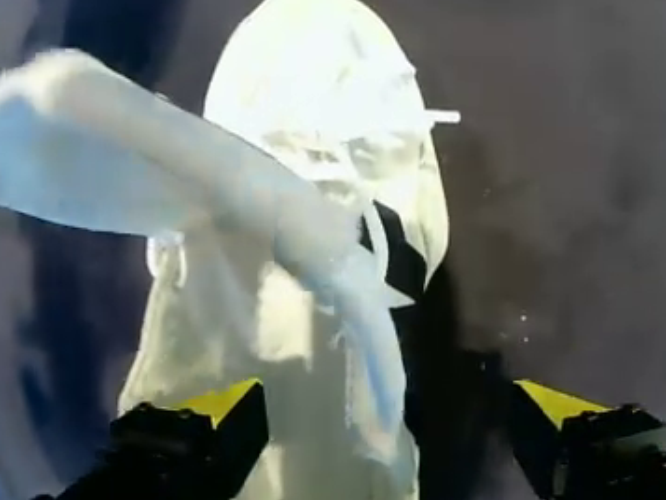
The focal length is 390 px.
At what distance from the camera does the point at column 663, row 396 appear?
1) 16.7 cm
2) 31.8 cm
1) 16.7 cm
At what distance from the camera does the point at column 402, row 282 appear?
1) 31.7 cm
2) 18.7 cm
2) 18.7 cm
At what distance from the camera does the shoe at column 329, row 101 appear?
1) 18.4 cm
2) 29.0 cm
1) 18.4 cm
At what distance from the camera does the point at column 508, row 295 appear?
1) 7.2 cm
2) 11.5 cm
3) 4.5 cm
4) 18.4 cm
4) 18.4 cm
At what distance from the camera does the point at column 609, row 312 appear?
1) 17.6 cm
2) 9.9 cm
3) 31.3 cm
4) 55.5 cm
1) 17.6 cm
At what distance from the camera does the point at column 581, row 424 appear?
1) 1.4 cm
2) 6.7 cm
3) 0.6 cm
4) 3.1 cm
2) 6.7 cm
